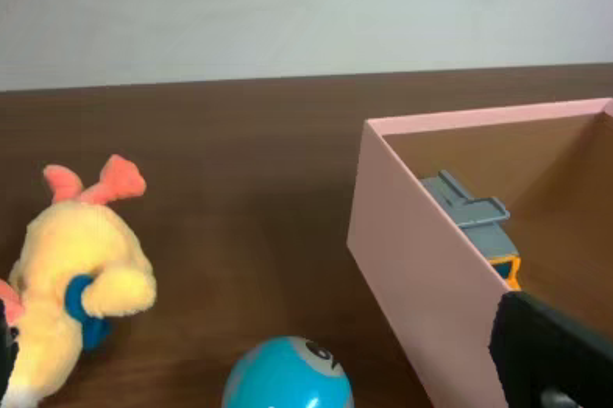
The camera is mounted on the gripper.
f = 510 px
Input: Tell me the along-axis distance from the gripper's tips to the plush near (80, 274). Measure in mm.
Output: Approximately 139 mm
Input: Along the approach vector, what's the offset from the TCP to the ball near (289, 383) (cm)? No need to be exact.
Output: Approximately 7 cm
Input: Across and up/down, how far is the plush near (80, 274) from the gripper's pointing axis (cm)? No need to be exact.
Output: Left 9 cm / down 11 cm
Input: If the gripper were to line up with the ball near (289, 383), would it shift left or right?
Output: Right
